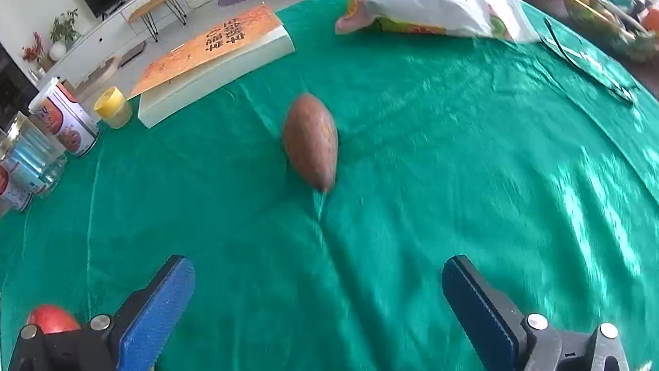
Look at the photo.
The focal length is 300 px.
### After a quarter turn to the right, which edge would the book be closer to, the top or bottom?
Top

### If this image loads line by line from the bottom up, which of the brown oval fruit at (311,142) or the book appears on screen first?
The brown oval fruit

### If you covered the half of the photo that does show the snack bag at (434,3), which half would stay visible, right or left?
Left

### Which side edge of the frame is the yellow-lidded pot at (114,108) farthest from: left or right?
Right

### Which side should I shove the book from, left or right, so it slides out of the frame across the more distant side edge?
Left

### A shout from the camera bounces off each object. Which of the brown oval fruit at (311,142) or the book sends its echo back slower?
The book

